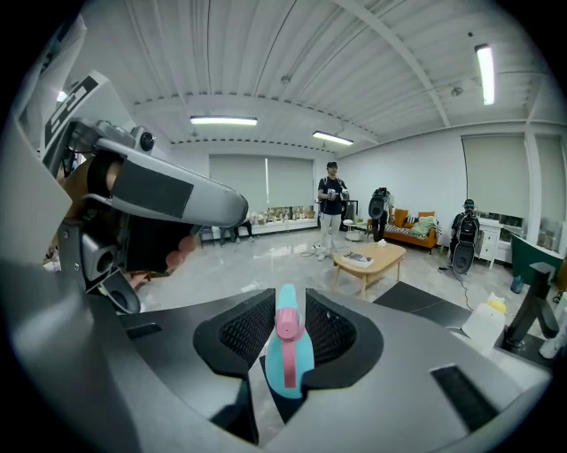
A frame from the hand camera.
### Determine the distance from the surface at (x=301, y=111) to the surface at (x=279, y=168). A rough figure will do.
7 ft.

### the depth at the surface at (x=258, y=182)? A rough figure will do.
13 ft.

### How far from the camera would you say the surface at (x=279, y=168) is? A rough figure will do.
14 ft.

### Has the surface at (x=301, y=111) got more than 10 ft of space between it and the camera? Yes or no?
No.

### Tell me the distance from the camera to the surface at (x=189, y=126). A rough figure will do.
7 ft.

